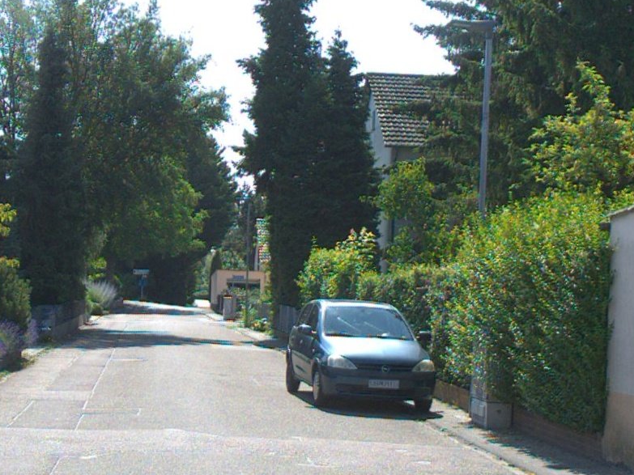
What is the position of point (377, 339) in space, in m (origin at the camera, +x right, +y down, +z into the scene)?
(0.83, 1.34, 18.05)

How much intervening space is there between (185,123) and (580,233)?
32.6 m

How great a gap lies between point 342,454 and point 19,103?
107 ft

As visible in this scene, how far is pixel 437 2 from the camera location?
43.4 metres

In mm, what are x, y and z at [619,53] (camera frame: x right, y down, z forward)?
(7197, -4209, 32380)

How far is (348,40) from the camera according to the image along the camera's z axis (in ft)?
151

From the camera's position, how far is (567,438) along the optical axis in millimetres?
14176

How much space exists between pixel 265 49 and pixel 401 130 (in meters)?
6.48

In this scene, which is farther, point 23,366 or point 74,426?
point 23,366

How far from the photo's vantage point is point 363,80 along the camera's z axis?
53.4m

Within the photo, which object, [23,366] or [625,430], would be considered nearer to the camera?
[625,430]

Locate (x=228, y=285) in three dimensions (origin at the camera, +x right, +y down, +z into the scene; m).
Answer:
(-5.21, 2.68, 76.75)

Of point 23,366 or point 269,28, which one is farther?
point 269,28

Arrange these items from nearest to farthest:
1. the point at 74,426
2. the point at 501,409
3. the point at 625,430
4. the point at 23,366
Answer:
the point at 625,430 < the point at 74,426 < the point at 501,409 < the point at 23,366

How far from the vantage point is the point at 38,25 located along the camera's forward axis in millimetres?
41027

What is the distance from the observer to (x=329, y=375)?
17493mm

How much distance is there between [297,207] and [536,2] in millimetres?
14202

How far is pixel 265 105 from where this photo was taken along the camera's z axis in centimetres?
4477

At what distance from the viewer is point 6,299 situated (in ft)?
76.9

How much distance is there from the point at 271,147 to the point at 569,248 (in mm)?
30796

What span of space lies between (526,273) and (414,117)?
31.7 meters

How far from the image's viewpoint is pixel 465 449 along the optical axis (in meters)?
13.4

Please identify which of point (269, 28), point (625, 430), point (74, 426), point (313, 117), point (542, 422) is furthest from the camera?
point (269, 28)
